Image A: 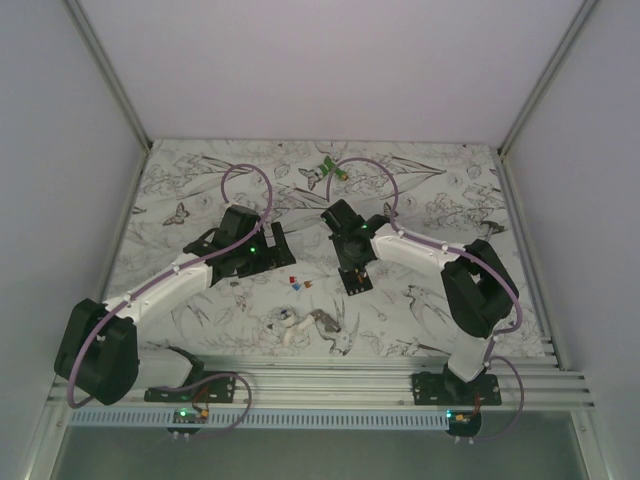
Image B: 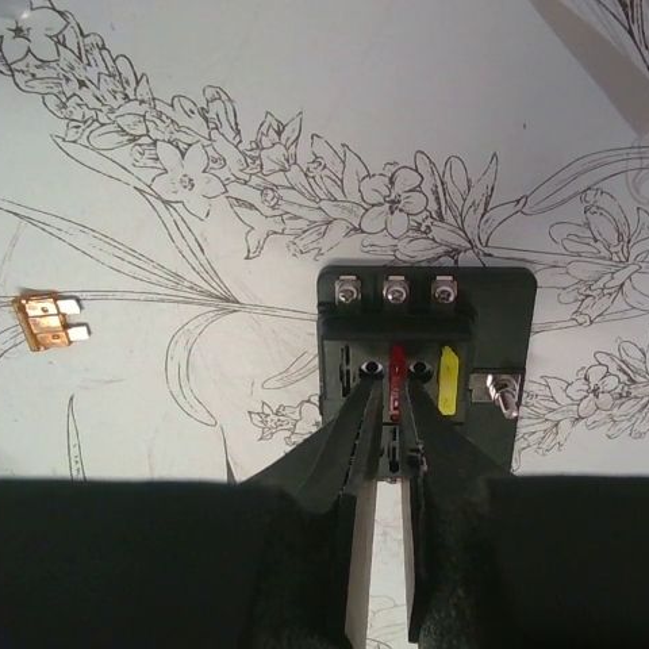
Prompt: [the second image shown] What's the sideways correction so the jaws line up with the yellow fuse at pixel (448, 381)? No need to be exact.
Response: Right: 0.02m.

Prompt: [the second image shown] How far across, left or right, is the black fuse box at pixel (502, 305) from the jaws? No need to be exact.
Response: Right: 0.04m.

